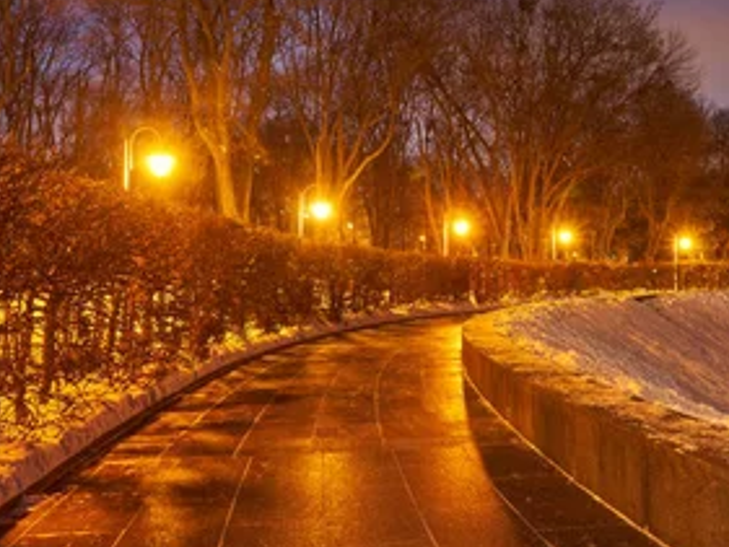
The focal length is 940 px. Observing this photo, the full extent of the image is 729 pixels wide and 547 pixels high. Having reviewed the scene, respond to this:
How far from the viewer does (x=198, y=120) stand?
21.9 meters

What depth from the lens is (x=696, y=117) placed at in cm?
4094

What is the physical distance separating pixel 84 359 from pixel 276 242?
9.45 metres

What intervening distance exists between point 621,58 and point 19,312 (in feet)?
105

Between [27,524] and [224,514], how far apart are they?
44.7 inches

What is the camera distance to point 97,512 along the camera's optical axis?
6064 mm

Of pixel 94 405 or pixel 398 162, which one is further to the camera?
pixel 398 162

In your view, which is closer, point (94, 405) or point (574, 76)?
point (94, 405)

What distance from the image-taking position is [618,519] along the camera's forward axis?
5.43 metres

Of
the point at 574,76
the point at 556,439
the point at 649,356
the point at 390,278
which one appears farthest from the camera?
the point at 574,76

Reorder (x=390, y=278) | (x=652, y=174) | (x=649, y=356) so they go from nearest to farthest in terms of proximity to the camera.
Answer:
(x=649, y=356) < (x=390, y=278) < (x=652, y=174)

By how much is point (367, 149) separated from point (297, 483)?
33.4 m

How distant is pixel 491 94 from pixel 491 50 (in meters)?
1.75

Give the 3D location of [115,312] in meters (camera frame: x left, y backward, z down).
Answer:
(2.49, -9.75, 0.37)

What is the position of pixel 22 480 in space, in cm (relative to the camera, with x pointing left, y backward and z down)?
(225, -656, 136)

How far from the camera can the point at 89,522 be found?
19.2ft

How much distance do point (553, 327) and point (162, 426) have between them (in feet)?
30.6

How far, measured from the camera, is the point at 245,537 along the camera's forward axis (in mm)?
5418

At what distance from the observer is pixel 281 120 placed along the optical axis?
51.3 meters

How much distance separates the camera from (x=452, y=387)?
11408 mm

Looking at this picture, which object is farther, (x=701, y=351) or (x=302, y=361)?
(x=701, y=351)

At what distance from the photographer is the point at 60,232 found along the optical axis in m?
7.83

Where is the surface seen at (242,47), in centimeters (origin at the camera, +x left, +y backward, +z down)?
(307, -2379, -572)
